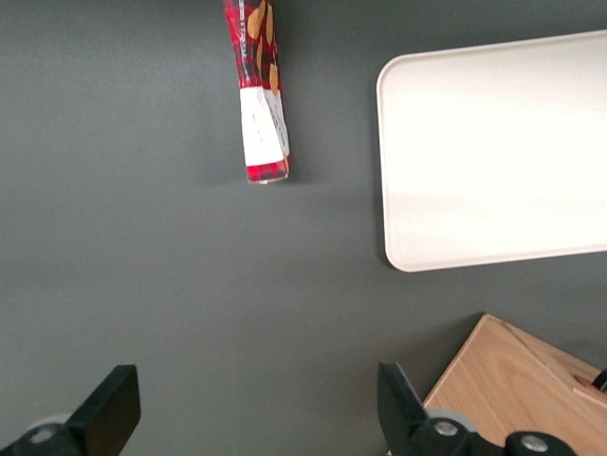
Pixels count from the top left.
- sensor-to-box at 258,83 distance: 39.4 cm
- the box at 258,83 vertical alignment error from the tool axis, hand camera: 15.9 cm up
